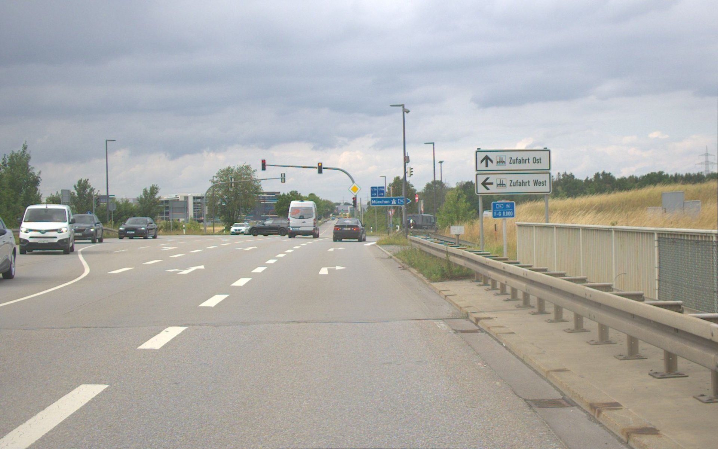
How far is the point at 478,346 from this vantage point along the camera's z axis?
47.8 feet

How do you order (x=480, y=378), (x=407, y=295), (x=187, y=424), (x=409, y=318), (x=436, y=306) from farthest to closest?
(x=407, y=295)
(x=436, y=306)
(x=409, y=318)
(x=480, y=378)
(x=187, y=424)

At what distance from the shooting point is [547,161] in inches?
1142

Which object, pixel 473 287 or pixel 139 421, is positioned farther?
pixel 473 287

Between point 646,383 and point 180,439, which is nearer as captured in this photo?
point 180,439

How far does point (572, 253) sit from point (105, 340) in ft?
27.8

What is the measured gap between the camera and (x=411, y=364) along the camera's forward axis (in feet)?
42.1

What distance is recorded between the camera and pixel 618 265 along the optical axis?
17.1 meters

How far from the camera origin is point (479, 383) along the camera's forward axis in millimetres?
11362

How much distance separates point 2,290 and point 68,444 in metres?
17.3

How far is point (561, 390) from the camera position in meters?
10.8

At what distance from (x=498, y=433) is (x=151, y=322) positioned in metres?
9.91

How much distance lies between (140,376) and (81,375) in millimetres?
575

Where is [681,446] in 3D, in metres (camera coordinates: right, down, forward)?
(1.99, 1.38, 7.85)

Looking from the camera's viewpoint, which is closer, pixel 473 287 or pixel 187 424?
pixel 187 424

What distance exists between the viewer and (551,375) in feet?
37.7

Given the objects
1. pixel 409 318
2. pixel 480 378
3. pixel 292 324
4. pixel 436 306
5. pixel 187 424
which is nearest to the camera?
pixel 187 424

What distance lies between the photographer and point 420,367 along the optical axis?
12526 millimetres

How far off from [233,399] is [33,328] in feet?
24.3

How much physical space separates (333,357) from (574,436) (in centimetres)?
519

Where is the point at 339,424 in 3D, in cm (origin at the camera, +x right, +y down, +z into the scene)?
(-12, 146, 924)

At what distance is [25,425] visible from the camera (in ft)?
29.9

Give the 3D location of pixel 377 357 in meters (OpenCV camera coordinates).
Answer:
(0.23, 1.45, 13.53)
